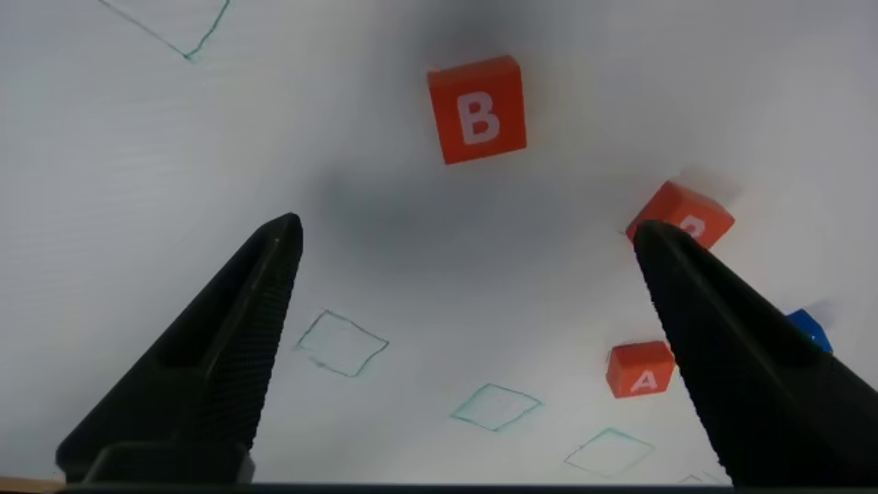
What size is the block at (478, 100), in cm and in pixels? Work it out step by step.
True span ≈ 3.0 cm
Edge pixels: (471, 65), (490, 155)
Span in the image = √((490 - 471)² + (155 - 65)²) = 92 px
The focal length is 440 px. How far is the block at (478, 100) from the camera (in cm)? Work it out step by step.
Distance from the camera = focal length × true span / span in the image = 440 × 3.0 / 92 = 14.3 cm
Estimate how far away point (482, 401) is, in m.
0.273
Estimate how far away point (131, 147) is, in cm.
16.1
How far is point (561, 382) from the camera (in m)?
0.268
